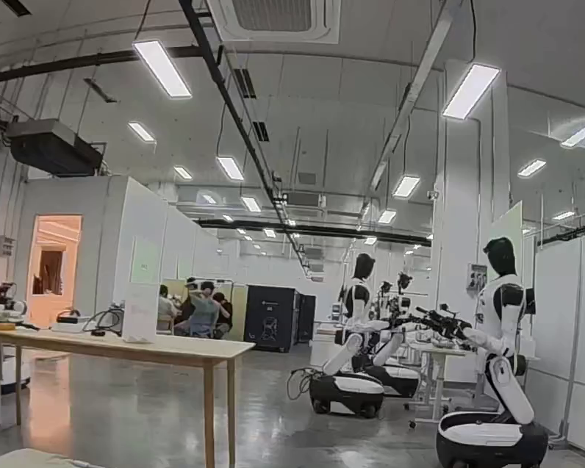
**Question:** What depth does the camera see point (x=522, y=66) at?
**Answer:** 5.72 meters

**Question:** Where along the depth axis is point (x=248, y=419), counting from the camera?
**Answer:** 3.37 meters

**Question:** Please give distance of point (x=271, y=4) from point (x=396, y=382).
**Answer:** 4.05 meters

**Question:** Depth reading at point (x=105, y=177)?
**Answer:** 7.11 meters

**Question:** Who is nearer to the camera, point (x=546, y=374) or point (x=396, y=382)?
**Answer:** Point (x=546, y=374)

**Question:** Check whether the distance from the camera to point (x=271, y=4) is below 1.7 meters. Reply YES or NO.
**Answer:** NO

**Question:** How far is point (x=551, y=91) from where the picture was taken?
**Answer:** 6.06 meters

**Question:** How long would a straight line from point (x=248, y=419) to point (x=522, y=66) be?
**Answer:** 6.36 meters

